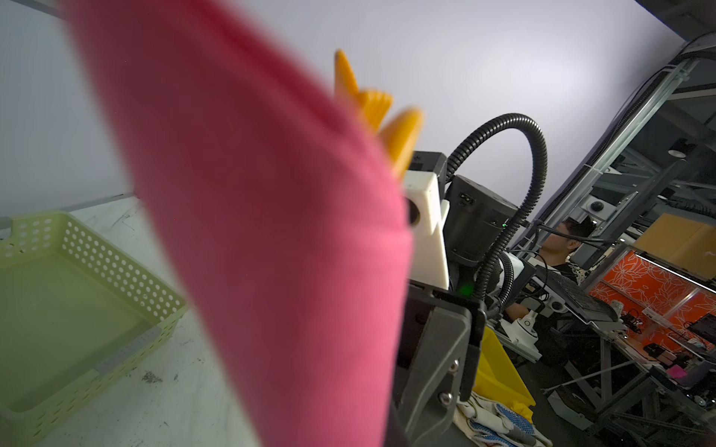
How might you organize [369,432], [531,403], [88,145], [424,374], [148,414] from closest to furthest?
[369,432] → [424,374] → [148,414] → [88,145] → [531,403]

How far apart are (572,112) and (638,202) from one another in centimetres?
22.5

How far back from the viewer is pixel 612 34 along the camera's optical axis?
1.746ft

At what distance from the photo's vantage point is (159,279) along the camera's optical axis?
43.6 cm

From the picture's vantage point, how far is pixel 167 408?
371 millimetres

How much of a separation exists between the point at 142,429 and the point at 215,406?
0.092m

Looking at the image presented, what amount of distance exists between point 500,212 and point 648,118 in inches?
26.55

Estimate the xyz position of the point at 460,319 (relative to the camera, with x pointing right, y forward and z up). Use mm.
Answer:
(63, 144, -53)

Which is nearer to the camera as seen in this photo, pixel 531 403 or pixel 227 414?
pixel 227 414

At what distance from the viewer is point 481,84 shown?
58.1cm

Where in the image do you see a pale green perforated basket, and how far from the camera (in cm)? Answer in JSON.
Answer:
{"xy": [57, 309], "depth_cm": 39.4}

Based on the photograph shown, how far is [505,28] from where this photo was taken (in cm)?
54.5

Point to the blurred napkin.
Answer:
(270, 232)

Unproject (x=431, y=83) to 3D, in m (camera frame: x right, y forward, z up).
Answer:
(0.189, 0.589, 0.301)

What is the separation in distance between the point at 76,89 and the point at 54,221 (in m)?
0.243

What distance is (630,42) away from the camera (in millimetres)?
534

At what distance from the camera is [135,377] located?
0.380 meters

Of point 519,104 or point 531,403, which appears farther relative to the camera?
point 531,403

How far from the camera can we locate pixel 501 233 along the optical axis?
0.640ft
